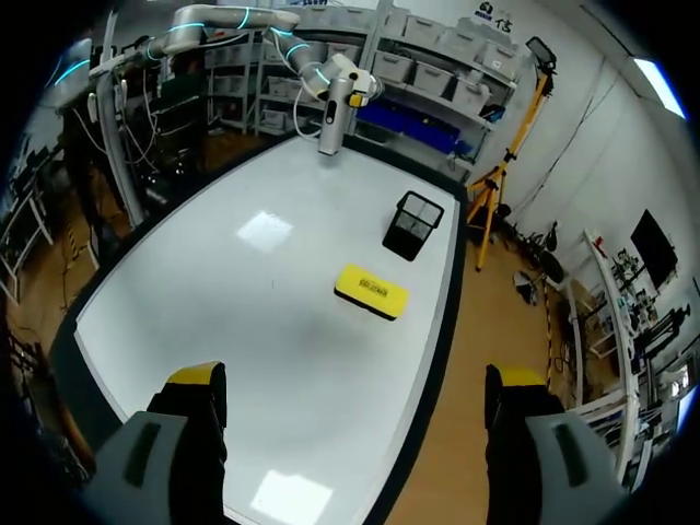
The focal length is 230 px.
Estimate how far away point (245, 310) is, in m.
0.31
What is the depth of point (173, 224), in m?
0.36
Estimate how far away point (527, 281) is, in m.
1.76
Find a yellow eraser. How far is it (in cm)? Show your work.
Location: (358, 287)
Edges: (339, 277), (404, 308)
Apparent size = √((404 - 339)² + (308 - 277)²) = 72 px
Physical size ≈ 10.9 cm
Distance from the camera = focal length · physical size / apparent size = 230 · 10.9 / 72 = 34.8 cm
